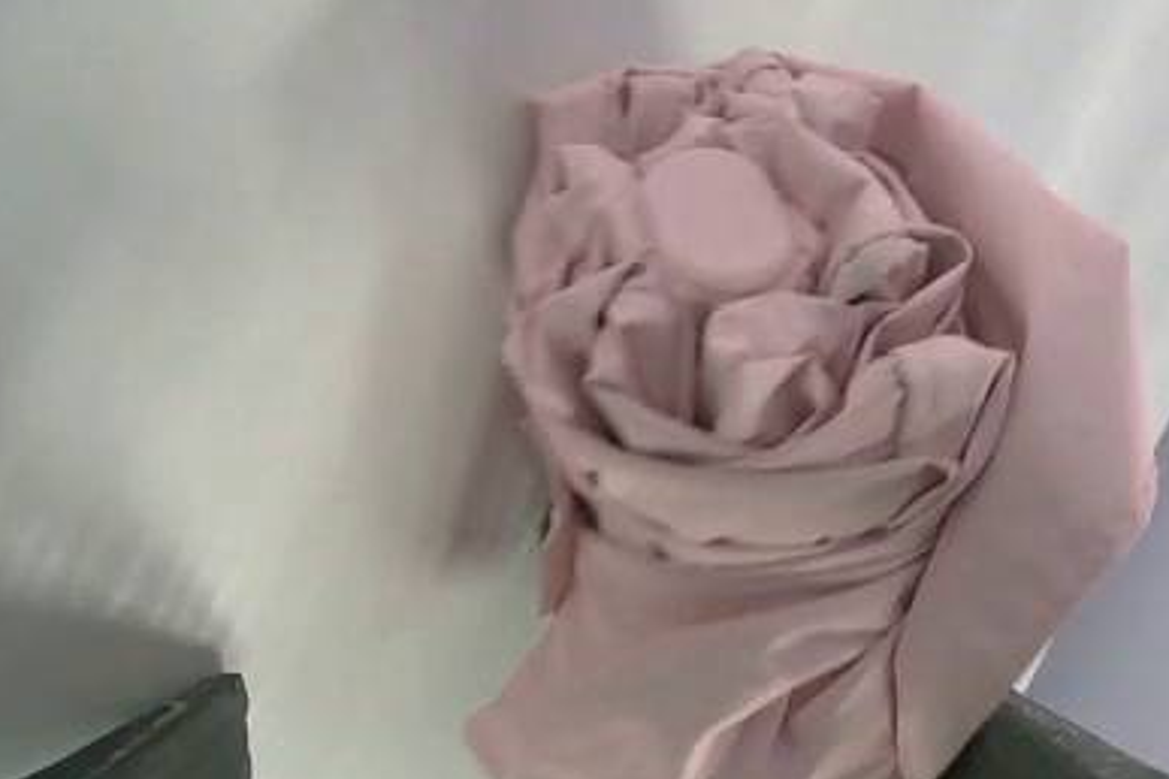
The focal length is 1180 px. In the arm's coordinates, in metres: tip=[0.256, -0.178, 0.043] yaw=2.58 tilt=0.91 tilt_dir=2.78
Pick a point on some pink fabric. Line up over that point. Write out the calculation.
Pink fabric: pixel (823, 363)
Spot straight below the gripper: (369, 570)
Offset right in the picture: about 0.019 m
Offset up in the picture: about 0.047 m
Picture right, in the arm's axes = (cos(yaw), sin(yaw)) = (cos(2.58), sin(2.58)) = (-0.846, 0.533)
Picture up, in the arm's axes = (-sin(yaw), cos(yaw)) = (-0.533, -0.846)
Move = offset right * picture right + offset up * picture up = 0.019 * (-0.846, 0.533) + 0.047 * (-0.533, -0.846) = (-0.041, -0.030) m
New position = tip + move = (0.256, -0.178) + (-0.041, -0.030) = (0.215, -0.208) m
Distance to move = sqrt((-0.041)^2 + (-0.030)^2) = 0.051 m
Lined up to begin with (within 0.02 m)? 0.051 >= 0.02, so no
